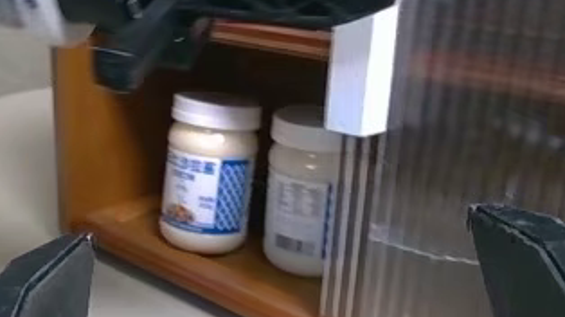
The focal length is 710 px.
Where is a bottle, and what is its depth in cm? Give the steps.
Pixel: (211, 155)
Endpoints: (201, 253), (219, 93)
Span in the image = √((219 − 201)² + (253 − 93)²) = 161 px
Actual span ≈ 9.8 cm
Distance = focal length × actual span / span in the image = 710 × 9.8 / 161 = 43.2 cm
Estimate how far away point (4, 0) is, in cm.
26.7
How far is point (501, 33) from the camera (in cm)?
27.7
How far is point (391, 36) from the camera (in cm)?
29.8
